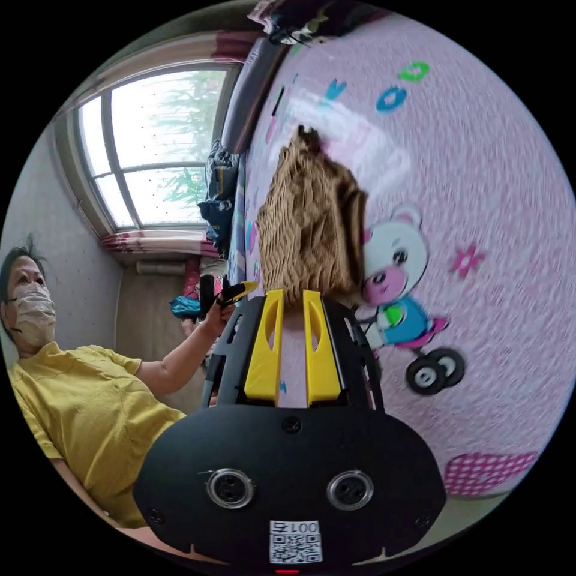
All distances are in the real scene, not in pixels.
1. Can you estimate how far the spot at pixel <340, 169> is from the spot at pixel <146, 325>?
384.7 centimetres
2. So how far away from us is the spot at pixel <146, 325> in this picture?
258.0 centimetres
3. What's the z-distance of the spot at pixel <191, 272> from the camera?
287.2 centimetres
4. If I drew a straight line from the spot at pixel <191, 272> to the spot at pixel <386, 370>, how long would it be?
340.1 centimetres
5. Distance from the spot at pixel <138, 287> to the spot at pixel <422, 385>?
419.8 centimetres
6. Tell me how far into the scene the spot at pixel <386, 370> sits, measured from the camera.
14.0 centimetres
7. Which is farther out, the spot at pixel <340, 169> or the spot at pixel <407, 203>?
The spot at pixel <340, 169>
